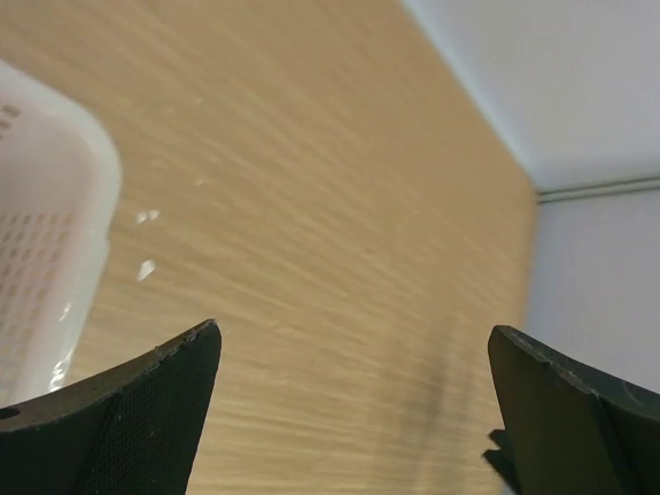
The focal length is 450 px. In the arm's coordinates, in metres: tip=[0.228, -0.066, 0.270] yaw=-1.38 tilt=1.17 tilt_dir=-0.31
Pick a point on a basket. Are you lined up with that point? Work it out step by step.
Basket: at (60, 165)
Spot straight below the gripper: (86, 320)
Error right in the image ≈ -0.043 m
Error up in the image ≈ 0.084 m
Image right, in the arm's axes = (cos(yaw), sin(yaw)) = (cos(-1.38), sin(-1.38)) = (0.190, -0.982)
Image up, in the arm's axes = (-sin(yaw), cos(yaw)) = (0.982, 0.190)
Move = error right * image right + error up * image up = -0.043 * (0.190, -0.982) + 0.084 * (0.982, 0.190) = (0.074, 0.058) m
Target = tip + move = (0.228, -0.066) + (0.074, 0.058) = (0.302, -0.008) m
Distance to move = sqrt(0.074^2 + 0.058^2) = 0.094 m
Lined up (within 0.02 m)? 0.094 >= 0.02, so no
